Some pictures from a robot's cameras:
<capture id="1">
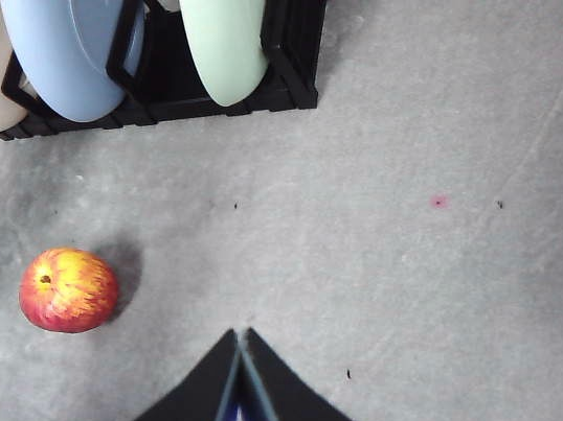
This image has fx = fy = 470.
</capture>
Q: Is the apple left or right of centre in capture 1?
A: left
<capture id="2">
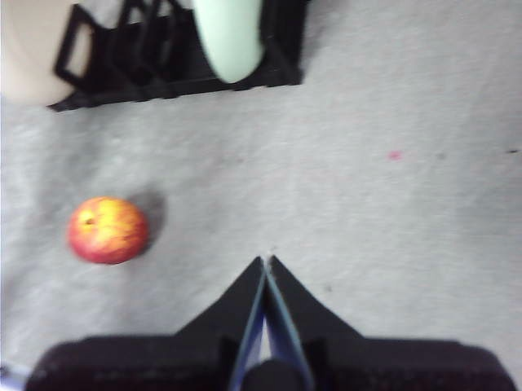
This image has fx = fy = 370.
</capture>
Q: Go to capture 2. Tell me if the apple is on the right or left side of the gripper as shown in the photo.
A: left
